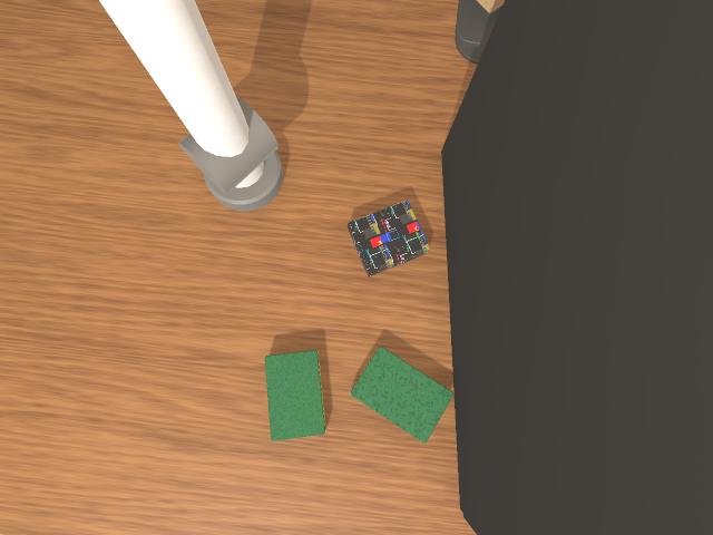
d(the spot at (x=413, y=226), the sponge at (x=402, y=394)):
21.6 centimeters
the sponge at (x=402, y=394) distance from viewpoint:
57.6 centimeters
farther-by the spot at (x=179, y=497) vs the spot at (x=657, y=485):
36.7 centimeters
